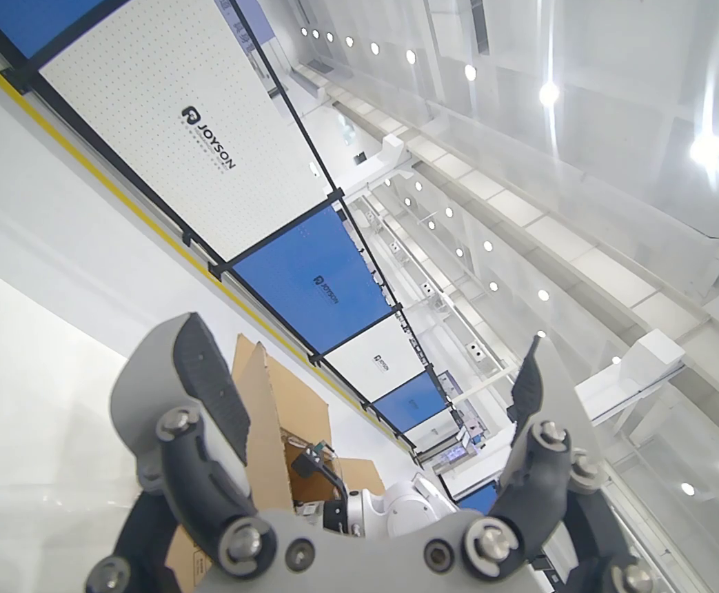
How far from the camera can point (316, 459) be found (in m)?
0.48

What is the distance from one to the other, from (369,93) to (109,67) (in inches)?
480.47

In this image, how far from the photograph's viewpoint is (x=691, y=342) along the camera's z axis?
5.94 m

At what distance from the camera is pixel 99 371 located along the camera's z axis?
0.48 meters

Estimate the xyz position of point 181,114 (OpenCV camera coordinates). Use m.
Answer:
(-1.036, -1.056, 1.978)

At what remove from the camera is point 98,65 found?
1712mm

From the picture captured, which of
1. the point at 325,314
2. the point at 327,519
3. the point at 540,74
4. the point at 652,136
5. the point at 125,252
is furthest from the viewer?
the point at 540,74

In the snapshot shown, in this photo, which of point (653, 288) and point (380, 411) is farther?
point (653, 288)

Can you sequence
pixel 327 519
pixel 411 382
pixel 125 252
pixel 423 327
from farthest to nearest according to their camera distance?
pixel 423 327, pixel 411 382, pixel 125 252, pixel 327 519

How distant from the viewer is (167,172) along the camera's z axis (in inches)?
83.91

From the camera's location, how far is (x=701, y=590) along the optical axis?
595.4cm

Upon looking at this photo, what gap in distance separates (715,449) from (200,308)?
32.776ft

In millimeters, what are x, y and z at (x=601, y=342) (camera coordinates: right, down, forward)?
(5978, 1119, 7753)

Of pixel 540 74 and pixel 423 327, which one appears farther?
pixel 423 327

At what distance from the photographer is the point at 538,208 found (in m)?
8.87

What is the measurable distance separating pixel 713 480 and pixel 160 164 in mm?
11325

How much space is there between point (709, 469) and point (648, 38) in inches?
351.05

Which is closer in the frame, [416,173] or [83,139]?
[83,139]

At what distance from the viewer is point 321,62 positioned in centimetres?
1333.7

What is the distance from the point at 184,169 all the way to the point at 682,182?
845.2cm

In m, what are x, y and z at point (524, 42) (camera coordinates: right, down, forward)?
(3.540, -5.516, 7.115)

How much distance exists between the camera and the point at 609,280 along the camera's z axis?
7.24 m

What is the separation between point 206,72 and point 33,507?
2215 mm
